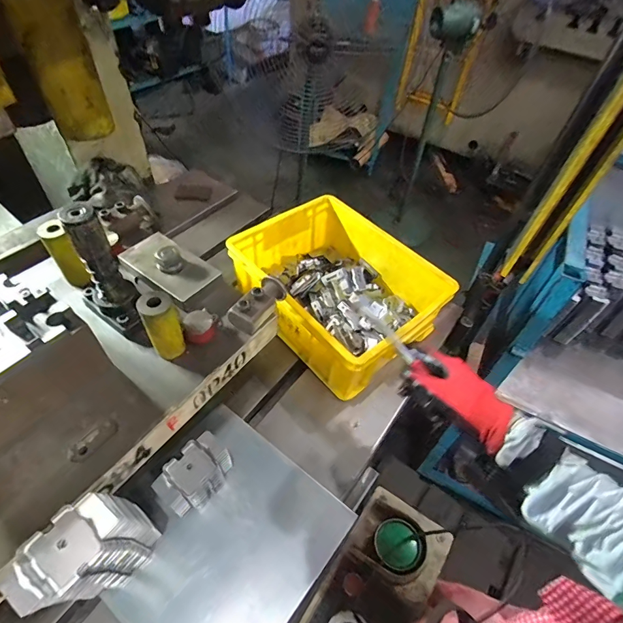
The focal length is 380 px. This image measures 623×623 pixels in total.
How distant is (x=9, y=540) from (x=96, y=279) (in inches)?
11.55

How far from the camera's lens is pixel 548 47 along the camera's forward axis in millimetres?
2152

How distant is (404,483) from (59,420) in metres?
1.339

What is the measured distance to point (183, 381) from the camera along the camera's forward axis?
492 millimetres

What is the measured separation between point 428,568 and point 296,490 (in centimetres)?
25.0

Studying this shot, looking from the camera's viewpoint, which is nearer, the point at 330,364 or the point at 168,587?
the point at 168,587

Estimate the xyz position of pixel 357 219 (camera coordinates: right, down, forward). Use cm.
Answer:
(9.2, -18.4, 76.1)

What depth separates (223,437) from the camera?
58.2 centimetres

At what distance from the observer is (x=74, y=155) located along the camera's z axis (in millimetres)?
806

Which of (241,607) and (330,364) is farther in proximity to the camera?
(330,364)

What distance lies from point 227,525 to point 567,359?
1.031 meters

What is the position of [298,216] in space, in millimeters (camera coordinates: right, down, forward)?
(-26, -190, 759)

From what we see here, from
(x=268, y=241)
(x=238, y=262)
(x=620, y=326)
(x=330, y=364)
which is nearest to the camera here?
(x=330, y=364)

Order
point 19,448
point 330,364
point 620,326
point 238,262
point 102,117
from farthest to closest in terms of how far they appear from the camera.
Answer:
point 620,326, point 238,262, point 330,364, point 19,448, point 102,117

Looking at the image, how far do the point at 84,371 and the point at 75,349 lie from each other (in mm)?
31

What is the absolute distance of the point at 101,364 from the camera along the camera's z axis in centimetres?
48.8

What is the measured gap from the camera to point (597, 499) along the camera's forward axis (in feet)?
1.207

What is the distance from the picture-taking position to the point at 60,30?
0.759 feet

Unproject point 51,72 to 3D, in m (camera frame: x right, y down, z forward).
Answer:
(-0.169, -0.155, 0.246)

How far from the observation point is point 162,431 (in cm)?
47.1

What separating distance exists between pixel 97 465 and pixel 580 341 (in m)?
1.273

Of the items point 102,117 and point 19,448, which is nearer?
point 102,117

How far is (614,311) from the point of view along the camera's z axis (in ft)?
3.556
